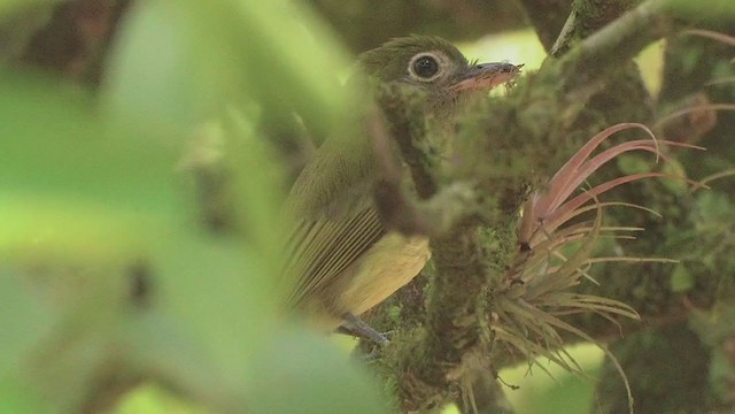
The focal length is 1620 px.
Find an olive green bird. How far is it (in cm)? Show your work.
Location: (345, 194)
Opposite edges: (310, 321), (439, 38)
Size in the image = sqrt((439 - 310)^2 + (321 - 38)^2) = 311 px
Actual size ≈ 8.0 cm
Distance from the camera = focal length * actual size / size in the image = 1620 * 8.0 / 311 = 41.7 cm
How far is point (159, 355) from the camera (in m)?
0.182
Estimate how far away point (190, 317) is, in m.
0.178
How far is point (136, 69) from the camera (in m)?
0.178
